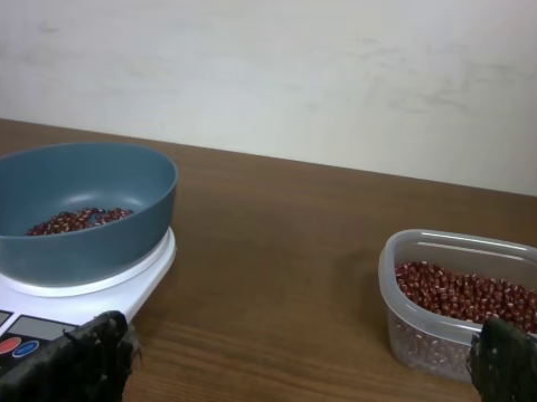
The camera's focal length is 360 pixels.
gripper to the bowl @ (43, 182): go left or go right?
Should be left.

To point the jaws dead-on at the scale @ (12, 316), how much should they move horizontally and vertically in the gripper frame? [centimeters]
Move the gripper 22.6 centimeters left and 12.5 centimeters down.

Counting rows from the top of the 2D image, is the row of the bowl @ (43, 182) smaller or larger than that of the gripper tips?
The row number is smaller for the bowl @ (43, 182).

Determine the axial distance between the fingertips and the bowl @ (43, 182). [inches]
Around 10.0 inches forward.

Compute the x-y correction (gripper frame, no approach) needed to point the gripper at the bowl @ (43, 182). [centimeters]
To center the bowl @ (43, 182) on the tool axis, the gripper moves 25.9 centimeters left and 5.9 centimeters down.

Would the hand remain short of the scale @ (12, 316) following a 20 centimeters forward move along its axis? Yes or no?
no

